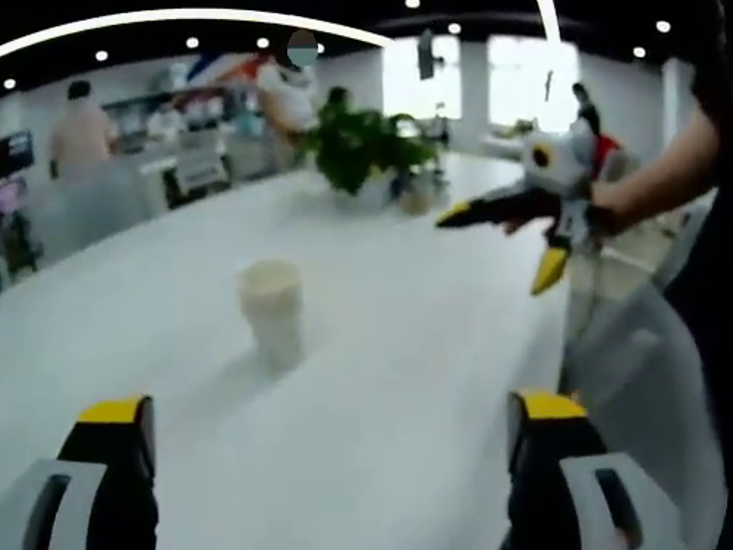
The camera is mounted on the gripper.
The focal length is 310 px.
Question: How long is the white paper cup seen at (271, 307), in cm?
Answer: 13.2 centimetres.

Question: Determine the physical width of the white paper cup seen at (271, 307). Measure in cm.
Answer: 6.1 centimetres.

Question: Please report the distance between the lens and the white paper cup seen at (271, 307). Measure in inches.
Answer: 12.4 inches.

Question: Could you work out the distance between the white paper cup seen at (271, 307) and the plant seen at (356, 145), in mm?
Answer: 532 millimetres.

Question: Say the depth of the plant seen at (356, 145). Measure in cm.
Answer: 71.1 centimetres.

